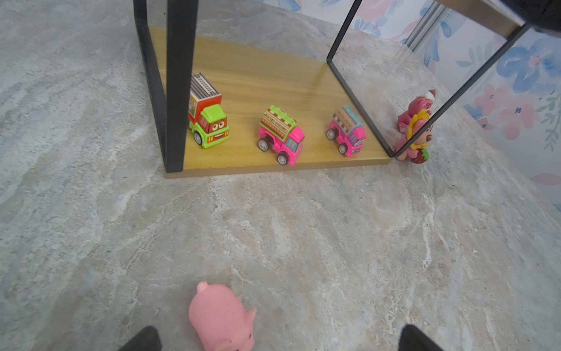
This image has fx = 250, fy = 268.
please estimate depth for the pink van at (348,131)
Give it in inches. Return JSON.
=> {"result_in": 11.5}
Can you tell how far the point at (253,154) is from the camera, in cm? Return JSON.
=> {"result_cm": 24.8}
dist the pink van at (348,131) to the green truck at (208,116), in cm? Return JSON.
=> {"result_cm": 16.0}
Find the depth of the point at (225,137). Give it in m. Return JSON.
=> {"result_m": 0.236}
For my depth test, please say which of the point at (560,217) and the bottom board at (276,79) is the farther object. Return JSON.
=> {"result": "point at (560,217)"}
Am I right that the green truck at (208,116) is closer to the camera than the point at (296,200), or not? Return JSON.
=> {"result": true}
